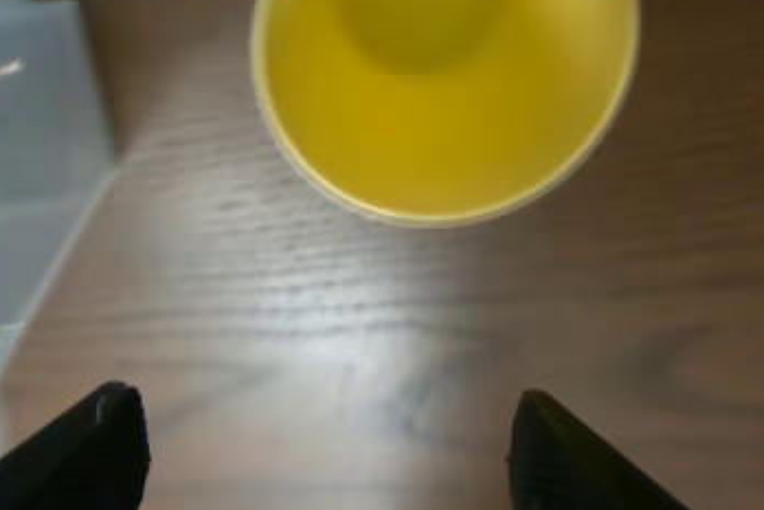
Straight-line range from the fingertips to the yellow cup located at column 444, row 16: 6.2 inches.
